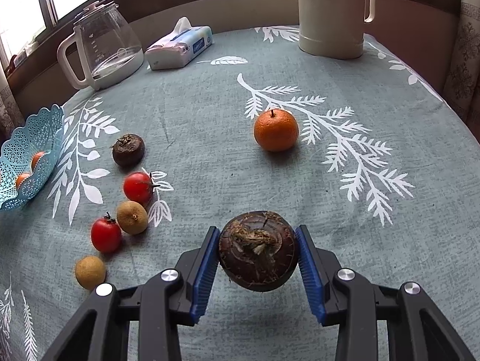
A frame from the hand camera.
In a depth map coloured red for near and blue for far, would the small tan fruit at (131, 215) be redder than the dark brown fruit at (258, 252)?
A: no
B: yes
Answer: A
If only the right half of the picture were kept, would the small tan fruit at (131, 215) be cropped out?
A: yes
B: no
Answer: A
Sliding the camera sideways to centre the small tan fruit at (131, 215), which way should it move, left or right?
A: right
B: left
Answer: B
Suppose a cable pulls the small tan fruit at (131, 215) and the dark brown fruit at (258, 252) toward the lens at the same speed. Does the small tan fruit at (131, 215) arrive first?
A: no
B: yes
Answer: A
